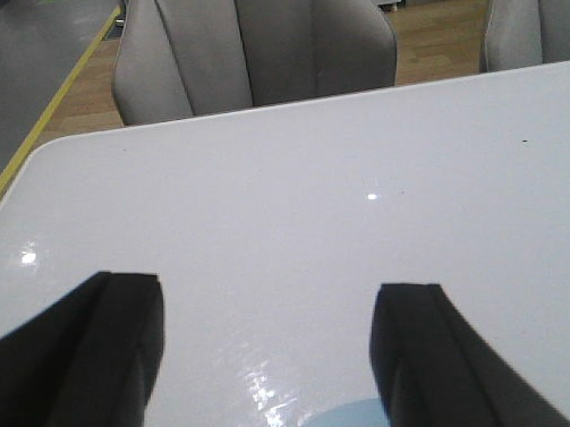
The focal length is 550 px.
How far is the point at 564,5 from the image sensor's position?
89.1 centimetres

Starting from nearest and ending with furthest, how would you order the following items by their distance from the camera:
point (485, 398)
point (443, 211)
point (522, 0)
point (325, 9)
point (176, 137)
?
point (485, 398) → point (443, 211) → point (176, 137) → point (522, 0) → point (325, 9)

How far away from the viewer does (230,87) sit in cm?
102.7

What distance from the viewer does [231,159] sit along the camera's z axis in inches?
27.23

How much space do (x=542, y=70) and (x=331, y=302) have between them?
0.49 m

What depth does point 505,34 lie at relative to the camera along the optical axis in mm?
841

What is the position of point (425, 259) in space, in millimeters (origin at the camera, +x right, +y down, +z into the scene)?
(126, 41, 506)

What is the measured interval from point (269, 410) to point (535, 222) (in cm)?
30.2

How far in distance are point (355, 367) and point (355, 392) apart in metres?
0.02

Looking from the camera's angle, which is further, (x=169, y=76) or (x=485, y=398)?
(x=169, y=76)

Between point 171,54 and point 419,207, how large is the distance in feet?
1.93

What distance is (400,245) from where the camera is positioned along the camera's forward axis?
0.53 meters

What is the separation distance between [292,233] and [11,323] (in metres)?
0.28

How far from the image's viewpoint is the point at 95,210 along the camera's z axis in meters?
0.64

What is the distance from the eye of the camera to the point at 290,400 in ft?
1.36

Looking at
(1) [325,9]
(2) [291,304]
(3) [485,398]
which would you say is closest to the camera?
(3) [485,398]

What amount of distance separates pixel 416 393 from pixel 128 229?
0.55m

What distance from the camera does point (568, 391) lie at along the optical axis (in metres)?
0.39

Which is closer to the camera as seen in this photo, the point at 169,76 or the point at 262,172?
the point at 262,172

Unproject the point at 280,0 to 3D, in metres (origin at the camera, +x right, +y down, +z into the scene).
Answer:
(-0.008, -0.377, 0.970)

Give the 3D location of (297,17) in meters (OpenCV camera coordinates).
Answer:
(0.022, -0.347, 0.973)

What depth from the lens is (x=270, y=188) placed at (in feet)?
2.06

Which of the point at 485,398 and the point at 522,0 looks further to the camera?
the point at 522,0
